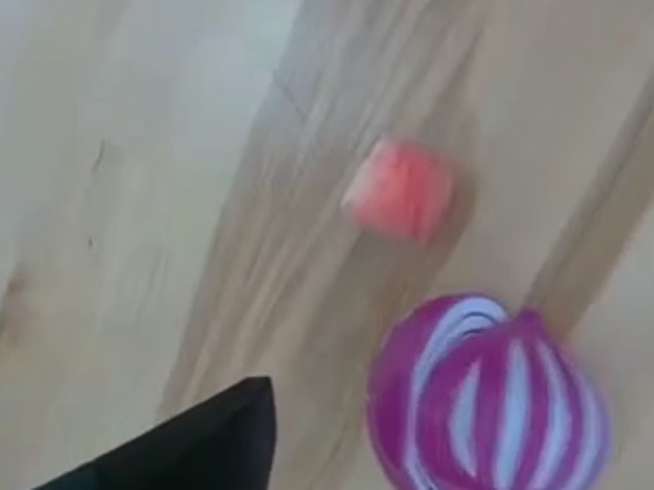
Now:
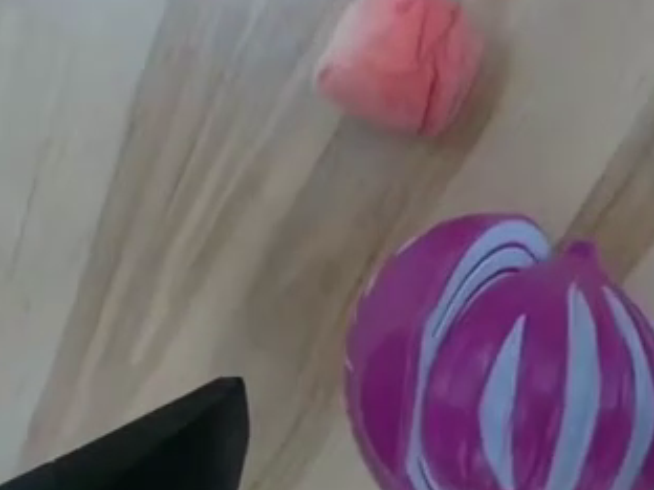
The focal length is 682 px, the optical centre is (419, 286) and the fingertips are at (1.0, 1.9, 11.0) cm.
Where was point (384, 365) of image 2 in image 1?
[389, 396]
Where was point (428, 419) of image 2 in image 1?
[420, 434]
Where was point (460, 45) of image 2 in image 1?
[438, 181]
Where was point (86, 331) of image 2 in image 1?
[185, 378]
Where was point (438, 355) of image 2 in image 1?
[424, 389]
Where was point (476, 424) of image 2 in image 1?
[450, 434]
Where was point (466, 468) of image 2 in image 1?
[446, 464]
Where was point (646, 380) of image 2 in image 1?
[561, 400]
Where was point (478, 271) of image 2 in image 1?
[453, 332]
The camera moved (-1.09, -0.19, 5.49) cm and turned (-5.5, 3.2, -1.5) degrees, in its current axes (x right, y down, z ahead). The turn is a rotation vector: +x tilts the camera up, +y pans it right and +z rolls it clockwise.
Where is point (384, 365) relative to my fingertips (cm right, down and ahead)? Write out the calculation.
In image 1: (389, 396)
Lens distortion: small
Without the rotation = (389, 396) rotated by (5.5, -3.2, 1.5) degrees = (349, 329)
Parallax in y = 329 - 365 = -36 px
Pixels from centre = 329 - 286 = 43 px
Depth = (focal length * move down - pixels from centre * move ahead) / parallax = (682 * (-0.19) - 43 * 5.49) / (-36) = (-129.58 - 236.07) / (-36) = -365.65 / (-36) = 10.2 cm
Right of the camera = (x - centre x) * depth / focal length = (384 - 419) * 10.2 / 682 = -0.5 cm
Down from the camera = (y - centre y) * depth / focal length = (365 - 286) * 10.2 / 682 = 1.2 cm
Offset = (right, down, depth) - fingertips = (-0.5, 1.2, 10.2) - (1.0, 1.9, 11.0) = (-1.5, -0.7, -0.8) cm
Is that point where the fingertips would close? yes
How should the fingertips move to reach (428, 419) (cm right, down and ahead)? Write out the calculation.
In image 1: (420, 434)
Lens distortion: small
Without the rotation = (420, 434) rotated by (5.5, -3.2, 1.5) degrees = (379, 366)
Parallax in y = 366 - 419 = -53 px
Pixels from centre = 366 - 286 = 80 px
Depth = (focal length * move down - pixels from centre * move ahead) / parallax = (682 * (-0.19) - 80 * 5.49) / (-53) = (-129.58 - 439.2) / (-53) = -568.78 / (-53) = 10.7 cm
Right of the camera = (x - centre x) * depth / focal length = (428 - 419) * 10.7 / 682 = 0.1 cm
Down from the camera = (y - centre y) * depth / focal length = (419 - 286) * 10.7 / 682 = 2.1 cm
Offset = (right, down, depth) - fingertips = (0.1, 2.1, 10.7) - (1.0, 1.9, 11.0) = (-0.9, 0.2, -0.3) cm
Is that point where the fingertips would close? yes
